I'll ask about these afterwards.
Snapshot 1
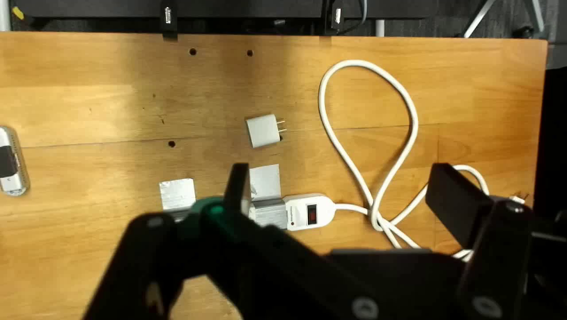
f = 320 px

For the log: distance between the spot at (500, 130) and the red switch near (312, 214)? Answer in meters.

About 0.398m

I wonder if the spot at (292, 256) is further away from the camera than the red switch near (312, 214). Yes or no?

No

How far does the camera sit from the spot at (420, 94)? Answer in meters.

About 0.554m

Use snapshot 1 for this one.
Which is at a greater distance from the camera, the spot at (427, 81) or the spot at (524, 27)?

The spot at (524, 27)

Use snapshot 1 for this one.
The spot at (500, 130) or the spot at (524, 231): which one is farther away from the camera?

The spot at (500, 130)

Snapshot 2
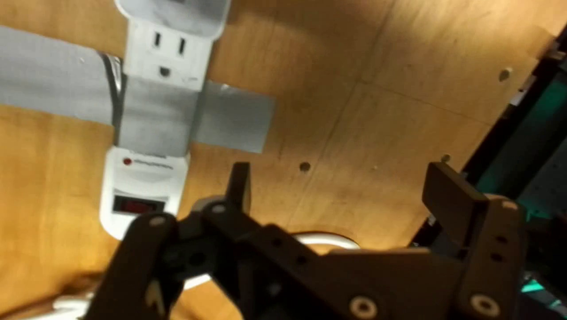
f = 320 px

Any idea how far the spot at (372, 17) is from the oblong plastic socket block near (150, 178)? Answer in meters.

About 0.185m

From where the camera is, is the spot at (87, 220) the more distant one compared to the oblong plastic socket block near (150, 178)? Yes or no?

Yes

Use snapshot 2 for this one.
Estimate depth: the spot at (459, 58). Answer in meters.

About 0.255m

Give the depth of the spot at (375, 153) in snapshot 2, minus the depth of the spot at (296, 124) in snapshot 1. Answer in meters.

-0.224m

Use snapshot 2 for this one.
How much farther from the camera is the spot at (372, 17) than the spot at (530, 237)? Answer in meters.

About 0.113m

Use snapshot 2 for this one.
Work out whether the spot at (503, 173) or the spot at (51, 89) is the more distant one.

The spot at (503, 173)

